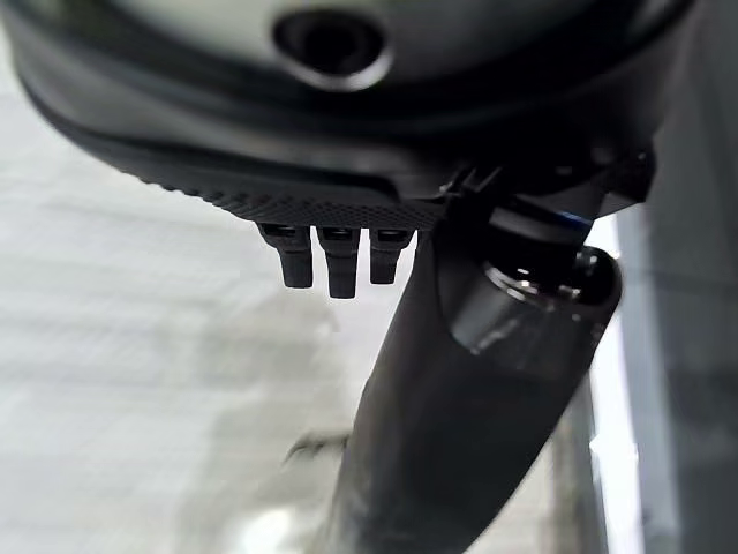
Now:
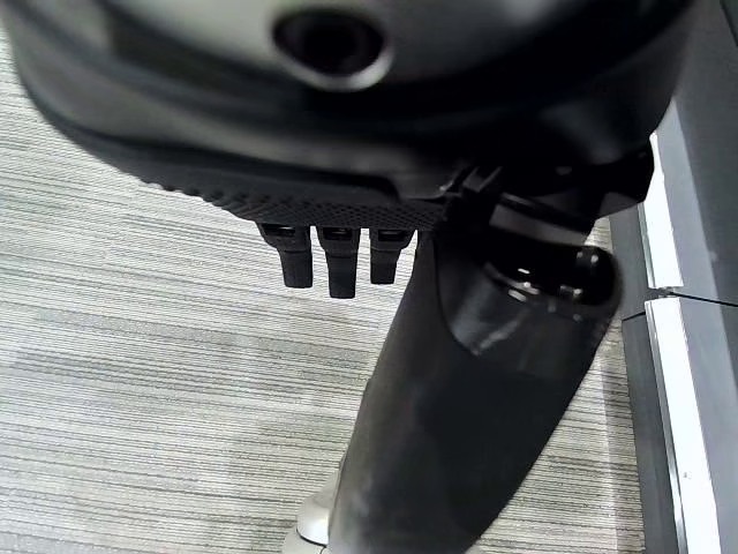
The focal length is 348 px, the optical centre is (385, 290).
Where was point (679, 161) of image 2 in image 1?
hidden
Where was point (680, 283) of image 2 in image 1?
[623, 254]
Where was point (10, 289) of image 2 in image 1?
out of view
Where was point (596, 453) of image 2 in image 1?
hidden
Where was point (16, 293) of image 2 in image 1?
out of view
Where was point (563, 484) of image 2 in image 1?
hidden
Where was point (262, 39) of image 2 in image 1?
on the gripper
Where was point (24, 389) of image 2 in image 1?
out of view
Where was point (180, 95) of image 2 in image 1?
on the gripper
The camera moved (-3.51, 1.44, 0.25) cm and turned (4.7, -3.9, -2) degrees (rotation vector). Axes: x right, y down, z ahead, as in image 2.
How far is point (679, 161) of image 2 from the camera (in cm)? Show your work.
Match in image 1: hidden, so can't triangulate
Depth ≈ 64.2 cm
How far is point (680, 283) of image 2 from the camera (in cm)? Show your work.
Match in image 1: (623, 254)
Lens distortion: small
Without the rotation = (623, 254) rotated by (-4.7, 3.9, 2) degrees = (659, 291)
Disparity in x = 659 - 680 = -21 px
Pixels from centre = 659 - 385 = 274 px
Depth = (focal length * move right - pixels from centre * move ahead) / disparity = (348 * (-3.51) - 274 * 0.25) / (-21) = (-1221.48 - 68.5) / (-21) = -1289.98 / (-21) = 61.4 cm
